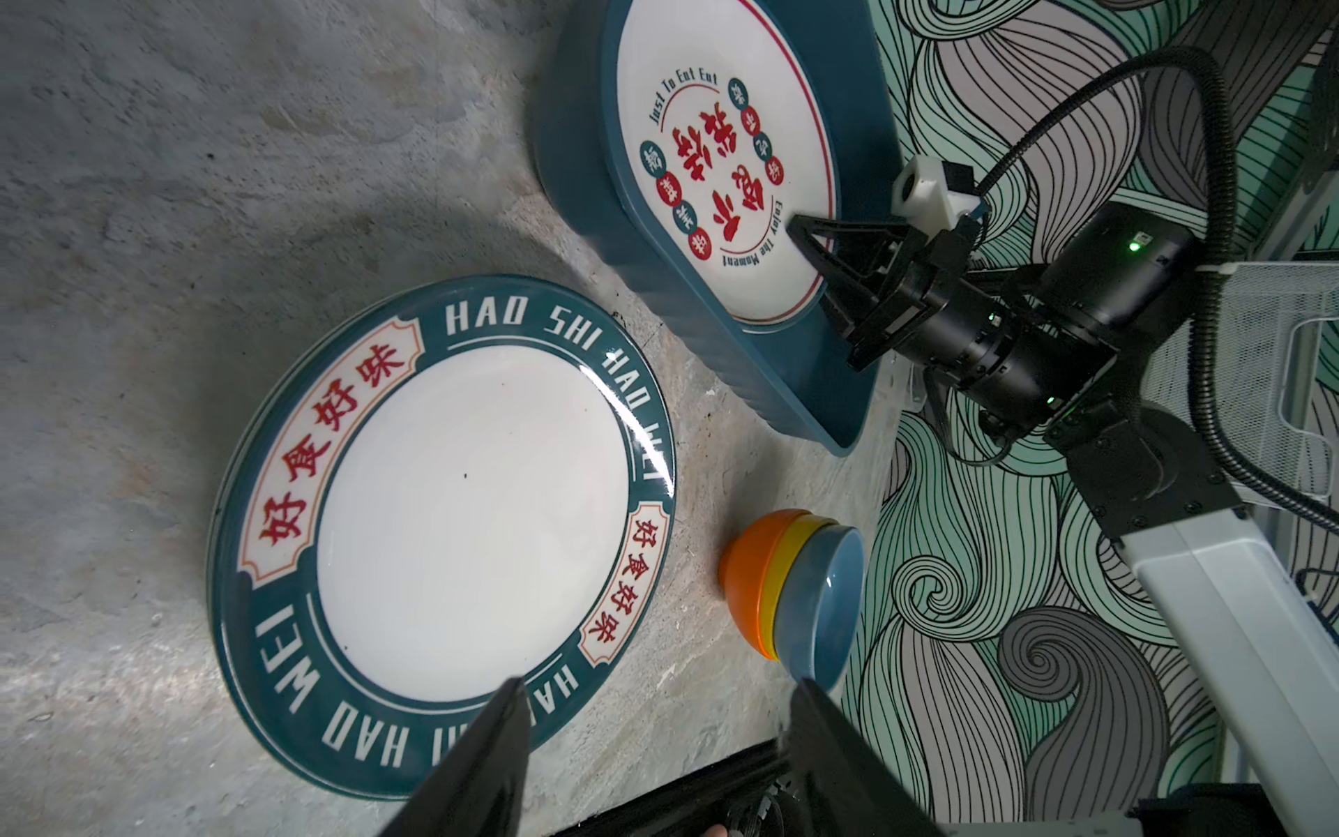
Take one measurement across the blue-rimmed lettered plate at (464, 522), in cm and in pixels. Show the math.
Real size ≈ 19.9 cm
Opposite edges: (208, 619), (673, 443)
Size in the image = √((673 − 208)² + (619 − 443)²) = 497 px
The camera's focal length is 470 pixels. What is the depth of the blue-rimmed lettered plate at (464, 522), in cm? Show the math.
Distance from the camera = focal length × real size / size in the image = 470 × 19.9 / 497 = 18.8 cm
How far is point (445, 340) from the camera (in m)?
0.177
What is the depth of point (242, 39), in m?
0.144
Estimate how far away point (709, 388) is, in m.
0.358
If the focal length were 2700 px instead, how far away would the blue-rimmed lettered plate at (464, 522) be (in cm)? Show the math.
Distance from the camera = focal length × real size / size in the image = 2700 × 19.9 / 497 = 108.1 cm
